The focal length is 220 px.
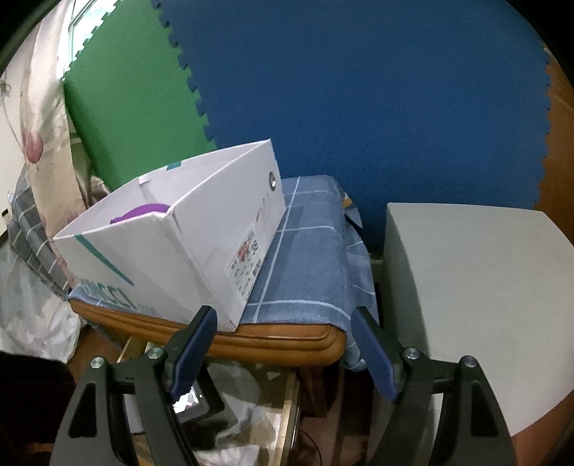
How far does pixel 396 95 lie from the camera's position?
1.126 ft

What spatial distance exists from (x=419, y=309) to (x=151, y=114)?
0.78 m

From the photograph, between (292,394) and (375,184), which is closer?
(292,394)

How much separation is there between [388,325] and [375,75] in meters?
0.50

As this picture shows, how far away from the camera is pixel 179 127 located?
1.676ft

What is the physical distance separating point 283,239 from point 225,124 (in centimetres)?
39.1

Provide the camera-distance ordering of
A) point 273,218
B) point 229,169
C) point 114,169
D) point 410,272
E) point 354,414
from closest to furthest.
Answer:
1. point 229,169
2. point 410,272
3. point 273,218
4. point 354,414
5. point 114,169

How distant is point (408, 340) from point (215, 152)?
0.38m

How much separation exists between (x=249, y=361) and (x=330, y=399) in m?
0.46

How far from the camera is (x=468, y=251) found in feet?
0.76

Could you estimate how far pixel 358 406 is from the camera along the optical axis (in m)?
0.45

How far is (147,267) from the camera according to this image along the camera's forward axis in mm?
143

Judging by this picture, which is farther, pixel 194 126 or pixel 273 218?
pixel 194 126

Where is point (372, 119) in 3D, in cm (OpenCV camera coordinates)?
(19.3, -27.7, 39.6)

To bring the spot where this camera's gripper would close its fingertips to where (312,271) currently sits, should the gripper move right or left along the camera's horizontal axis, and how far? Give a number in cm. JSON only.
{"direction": "right", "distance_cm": 2.7}

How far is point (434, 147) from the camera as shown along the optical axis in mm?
384

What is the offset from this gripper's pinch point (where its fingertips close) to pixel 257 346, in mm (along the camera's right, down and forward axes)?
(-23, 46, 41)

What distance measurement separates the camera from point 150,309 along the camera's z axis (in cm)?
18.9

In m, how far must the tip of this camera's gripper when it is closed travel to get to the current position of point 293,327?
0.05

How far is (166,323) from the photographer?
19.5cm

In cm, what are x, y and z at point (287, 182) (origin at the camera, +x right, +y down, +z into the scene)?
(0.8, -13.8, 46.2)

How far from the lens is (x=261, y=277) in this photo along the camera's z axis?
0.749 ft

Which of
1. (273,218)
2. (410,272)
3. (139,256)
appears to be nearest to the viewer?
(139,256)

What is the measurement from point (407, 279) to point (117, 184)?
100.9 cm

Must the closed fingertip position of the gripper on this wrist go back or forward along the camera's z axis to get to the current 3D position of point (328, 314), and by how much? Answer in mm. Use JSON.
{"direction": "forward", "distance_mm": 45}

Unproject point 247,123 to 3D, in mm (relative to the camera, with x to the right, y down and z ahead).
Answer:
(-88, -299, 468)
